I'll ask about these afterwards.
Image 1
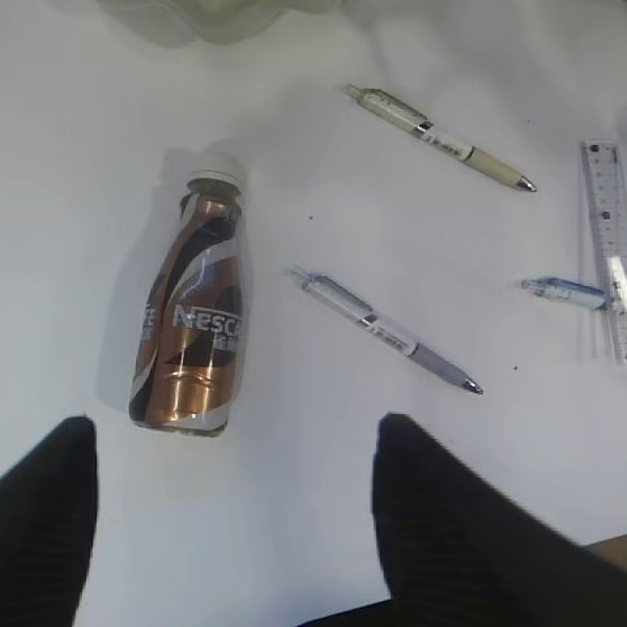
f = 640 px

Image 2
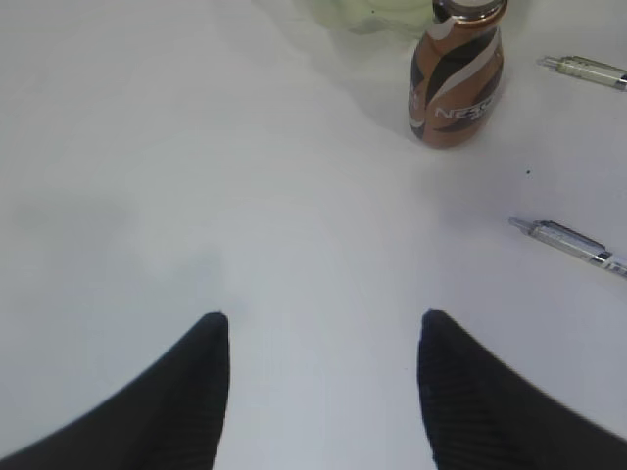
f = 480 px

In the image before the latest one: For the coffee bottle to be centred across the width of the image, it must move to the right.
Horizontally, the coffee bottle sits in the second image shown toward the right.
